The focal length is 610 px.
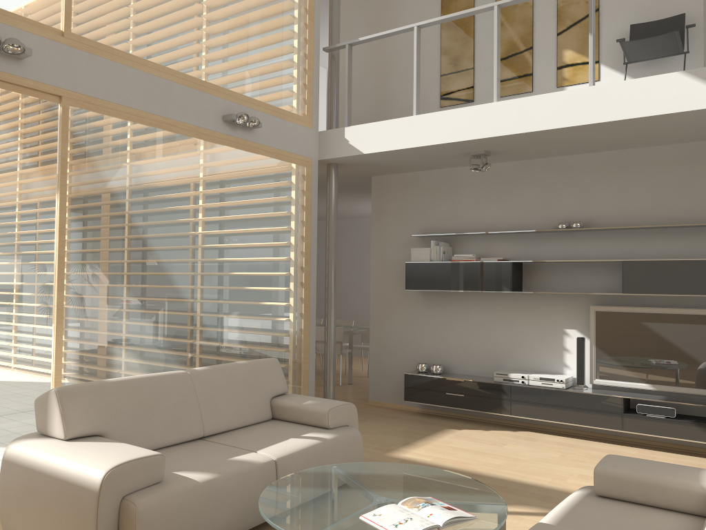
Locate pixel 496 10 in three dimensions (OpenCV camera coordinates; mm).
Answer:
(1253, -2226, 5356)

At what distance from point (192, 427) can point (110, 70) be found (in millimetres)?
2589

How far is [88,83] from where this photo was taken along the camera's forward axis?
168 inches

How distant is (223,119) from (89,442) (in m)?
3.03

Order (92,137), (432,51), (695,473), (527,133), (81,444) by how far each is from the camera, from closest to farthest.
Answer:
(695,473) → (81,444) → (92,137) → (527,133) → (432,51)

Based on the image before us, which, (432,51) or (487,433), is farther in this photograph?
(432,51)

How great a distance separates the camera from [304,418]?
4253 millimetres

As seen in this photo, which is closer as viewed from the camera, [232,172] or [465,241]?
[232,172]

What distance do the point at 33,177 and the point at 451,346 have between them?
4.38 metres

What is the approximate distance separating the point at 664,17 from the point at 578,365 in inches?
129

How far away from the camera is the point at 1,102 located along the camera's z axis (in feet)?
12.5

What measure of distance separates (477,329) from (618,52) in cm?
302

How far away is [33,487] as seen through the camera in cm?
304

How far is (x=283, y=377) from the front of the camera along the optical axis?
4.61 m

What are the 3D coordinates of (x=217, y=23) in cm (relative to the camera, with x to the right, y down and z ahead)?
(-116, -207, 524)

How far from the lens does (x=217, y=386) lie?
408 centimetres

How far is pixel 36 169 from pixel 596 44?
501 cm

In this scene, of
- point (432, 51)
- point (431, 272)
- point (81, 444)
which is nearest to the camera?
point (81, 444)

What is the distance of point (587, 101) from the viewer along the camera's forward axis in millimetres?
4841

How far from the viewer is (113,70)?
442 centimetres

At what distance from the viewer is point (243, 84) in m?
5.49

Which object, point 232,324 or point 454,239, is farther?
point 454,239

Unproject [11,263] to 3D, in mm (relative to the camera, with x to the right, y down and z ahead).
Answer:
(-2149, -11, 3846)
